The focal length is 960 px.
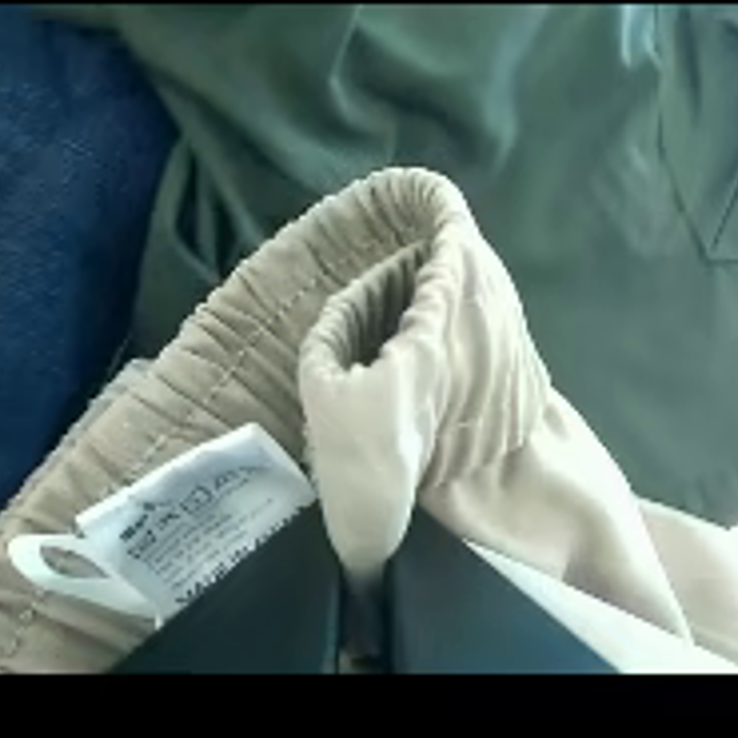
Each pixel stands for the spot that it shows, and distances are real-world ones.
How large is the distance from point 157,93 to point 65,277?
5.2 cm

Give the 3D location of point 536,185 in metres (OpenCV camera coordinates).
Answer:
(0.054, -0.059, 0.307)

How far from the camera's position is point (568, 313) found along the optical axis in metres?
0.308

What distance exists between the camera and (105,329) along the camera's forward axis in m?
0.217

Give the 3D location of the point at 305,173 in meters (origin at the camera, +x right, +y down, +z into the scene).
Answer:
(-0.016, -0.050, 0.243)

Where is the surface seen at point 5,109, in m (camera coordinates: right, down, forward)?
(-0.081, -0.058, 0.211)

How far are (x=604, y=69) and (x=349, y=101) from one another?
105mm

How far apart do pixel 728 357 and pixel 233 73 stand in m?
0.190

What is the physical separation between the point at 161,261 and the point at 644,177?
18.1 centimetres

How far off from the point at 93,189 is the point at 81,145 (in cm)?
1.0

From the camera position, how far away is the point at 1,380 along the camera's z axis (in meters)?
0.197

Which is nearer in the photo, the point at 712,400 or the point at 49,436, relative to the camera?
the point at 49,436

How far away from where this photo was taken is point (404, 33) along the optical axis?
0.873 ft

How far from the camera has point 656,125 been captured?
32.9cm

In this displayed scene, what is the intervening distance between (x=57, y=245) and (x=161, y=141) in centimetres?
3.7

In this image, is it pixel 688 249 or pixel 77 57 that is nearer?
pixel 77 57

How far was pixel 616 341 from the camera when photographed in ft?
1.022

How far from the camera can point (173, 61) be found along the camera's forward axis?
228mm

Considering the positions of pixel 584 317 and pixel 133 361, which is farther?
pixel 584 317

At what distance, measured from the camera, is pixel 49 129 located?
0.698ft

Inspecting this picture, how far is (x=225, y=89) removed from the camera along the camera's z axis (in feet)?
0.762
